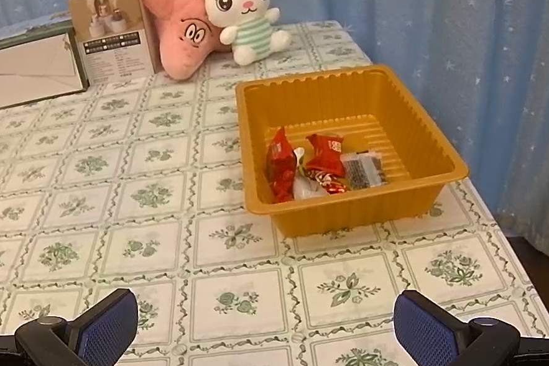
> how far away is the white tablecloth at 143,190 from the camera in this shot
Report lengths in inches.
21.9 in
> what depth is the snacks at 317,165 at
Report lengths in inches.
20.9 in
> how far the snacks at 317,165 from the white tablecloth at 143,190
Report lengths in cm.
21.2 cm
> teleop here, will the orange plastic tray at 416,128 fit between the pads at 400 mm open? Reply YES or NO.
YES
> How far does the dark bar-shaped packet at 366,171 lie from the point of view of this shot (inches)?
19.6 in
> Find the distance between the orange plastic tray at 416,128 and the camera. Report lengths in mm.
505 mm
